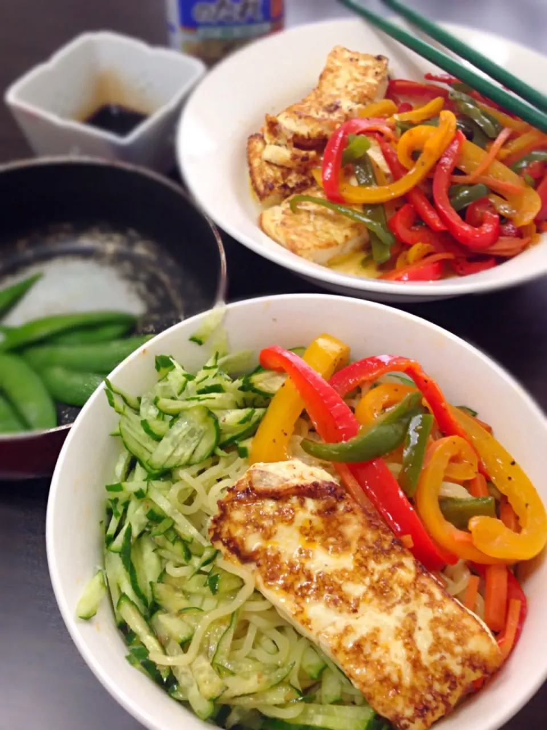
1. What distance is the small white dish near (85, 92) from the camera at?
18.5 in
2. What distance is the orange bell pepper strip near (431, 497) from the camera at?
11.3 in
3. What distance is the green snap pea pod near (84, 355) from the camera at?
15.1 in
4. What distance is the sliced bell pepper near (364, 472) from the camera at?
11.4 in
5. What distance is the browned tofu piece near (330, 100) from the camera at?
16.7 in
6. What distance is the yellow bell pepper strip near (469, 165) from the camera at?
15.3 in
